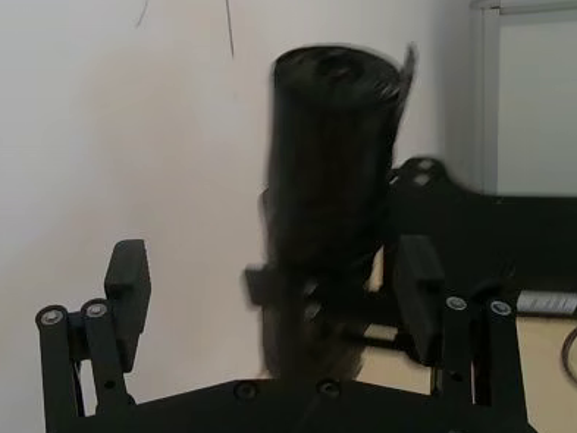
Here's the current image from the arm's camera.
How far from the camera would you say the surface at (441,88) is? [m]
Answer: 0.789
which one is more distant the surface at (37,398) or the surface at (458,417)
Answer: surface at (37,398)
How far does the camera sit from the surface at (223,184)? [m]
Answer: 0.373
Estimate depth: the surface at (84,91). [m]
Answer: 0.258
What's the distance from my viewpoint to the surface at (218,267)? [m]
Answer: 0.387
